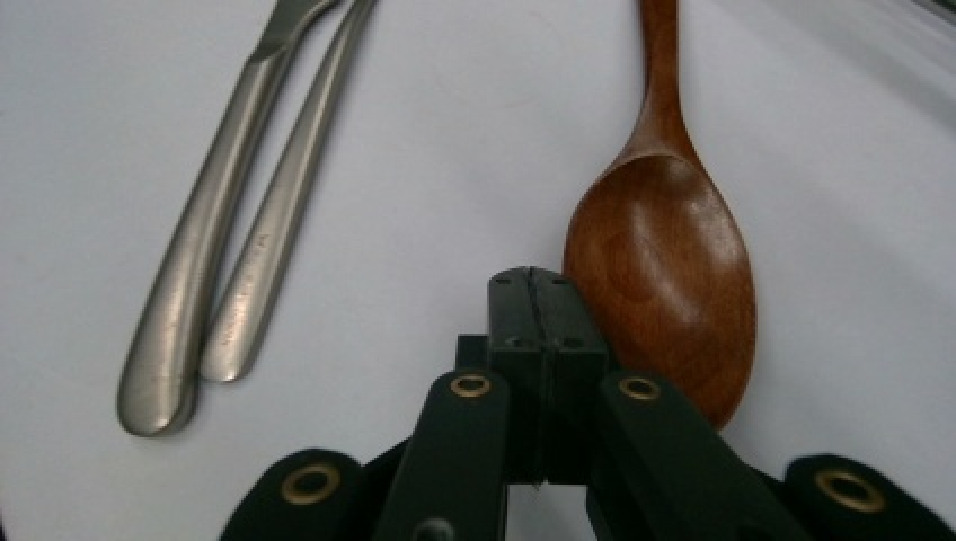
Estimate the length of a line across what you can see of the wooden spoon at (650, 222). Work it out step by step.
True size ≈ 2.9 cm
Edges: (566, 246), (725, 202)
Size in pixels = √((725 - 566)² + (246 - 202)²) = 165 px
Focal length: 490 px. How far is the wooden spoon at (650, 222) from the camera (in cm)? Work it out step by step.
Depth = focal length × true size / size in pixels = 490 × 2.9 / 165 = 8.6 cm
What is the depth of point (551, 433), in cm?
7.2
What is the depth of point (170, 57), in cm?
16.1
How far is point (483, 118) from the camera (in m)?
0.138
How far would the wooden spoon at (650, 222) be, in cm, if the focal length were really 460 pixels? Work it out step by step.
Depth = focal length × true size / size in pixels = 460 × 2.9 / 165 = 8.1 cm
